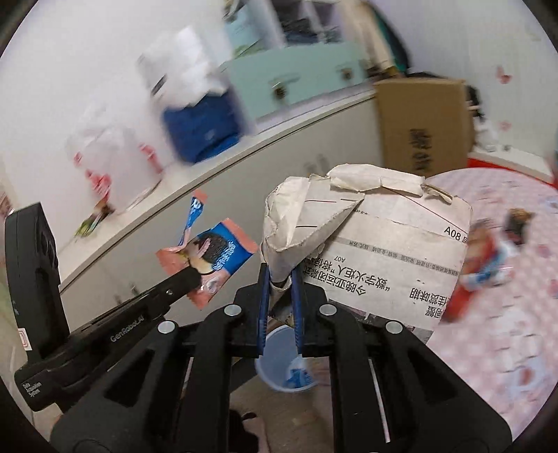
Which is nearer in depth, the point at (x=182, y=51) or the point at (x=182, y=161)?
The point at (x=182, y=51) is closest.
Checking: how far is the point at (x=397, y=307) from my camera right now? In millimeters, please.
86 millimetres, roughly.
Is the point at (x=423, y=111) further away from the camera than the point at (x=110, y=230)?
yep
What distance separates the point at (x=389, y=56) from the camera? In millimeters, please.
The camera is 797 millimetres from the point at (x=389, y=56).
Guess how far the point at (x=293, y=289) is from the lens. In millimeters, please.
92 millimetres from the camera.
